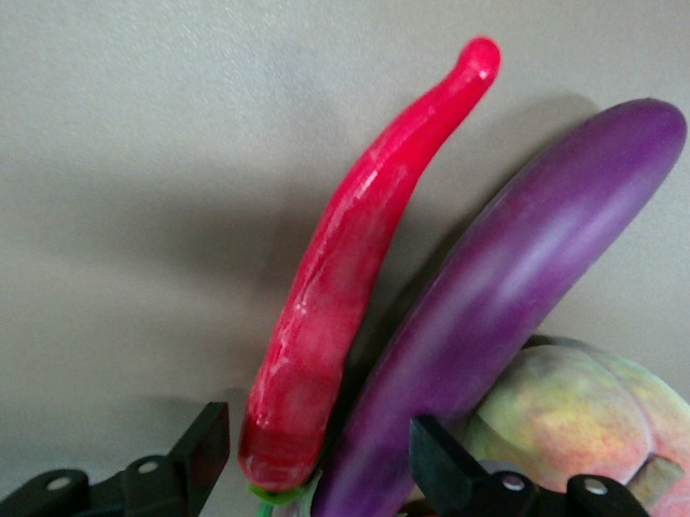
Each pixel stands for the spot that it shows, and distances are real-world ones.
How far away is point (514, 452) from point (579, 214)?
7.8 centimetres

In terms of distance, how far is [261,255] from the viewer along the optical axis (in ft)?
0.496

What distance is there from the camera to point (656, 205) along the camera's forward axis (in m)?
0.177

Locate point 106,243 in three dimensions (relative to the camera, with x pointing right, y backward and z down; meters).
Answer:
(-0.082, -0.140, -0.006)

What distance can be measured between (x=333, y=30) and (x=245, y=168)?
5.3 centimetres

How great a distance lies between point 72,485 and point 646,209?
0.730 ft

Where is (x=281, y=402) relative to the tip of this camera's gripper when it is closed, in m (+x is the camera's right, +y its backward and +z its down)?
(-0.012, 0.022, -0.015)

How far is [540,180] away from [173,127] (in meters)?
0.117

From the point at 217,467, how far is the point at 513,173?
15.1cm

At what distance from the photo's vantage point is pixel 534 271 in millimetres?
123

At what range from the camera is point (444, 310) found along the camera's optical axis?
133 mm

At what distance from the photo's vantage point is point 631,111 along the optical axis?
4.92 inches

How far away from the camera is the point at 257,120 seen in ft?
0.451

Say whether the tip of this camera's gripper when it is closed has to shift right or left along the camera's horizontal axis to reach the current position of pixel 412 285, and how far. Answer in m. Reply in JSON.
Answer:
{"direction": "right", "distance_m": 0.036}

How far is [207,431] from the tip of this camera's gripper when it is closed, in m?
0.048

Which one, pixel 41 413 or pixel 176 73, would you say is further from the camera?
pixel 41 413

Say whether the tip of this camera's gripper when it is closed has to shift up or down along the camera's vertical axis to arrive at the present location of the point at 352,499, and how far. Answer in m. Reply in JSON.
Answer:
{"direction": "down", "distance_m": 0.021}

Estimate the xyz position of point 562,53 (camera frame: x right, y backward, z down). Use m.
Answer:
(0.077, -0.150, -0.076)

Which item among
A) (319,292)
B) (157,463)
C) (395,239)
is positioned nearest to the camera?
(157,463)

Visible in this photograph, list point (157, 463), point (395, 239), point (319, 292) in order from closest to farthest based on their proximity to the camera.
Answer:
point (157, 463) < point (319, 292) < point (395, 239)

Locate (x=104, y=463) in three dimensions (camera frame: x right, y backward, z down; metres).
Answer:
(-0.096, -0.163, 0.079)

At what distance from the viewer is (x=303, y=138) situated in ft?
0.466

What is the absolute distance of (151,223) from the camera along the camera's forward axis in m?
0.141

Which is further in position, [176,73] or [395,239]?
[395,239]

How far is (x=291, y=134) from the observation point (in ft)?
0.462

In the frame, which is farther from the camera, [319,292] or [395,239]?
[395,239]

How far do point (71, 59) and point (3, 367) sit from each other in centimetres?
10.7
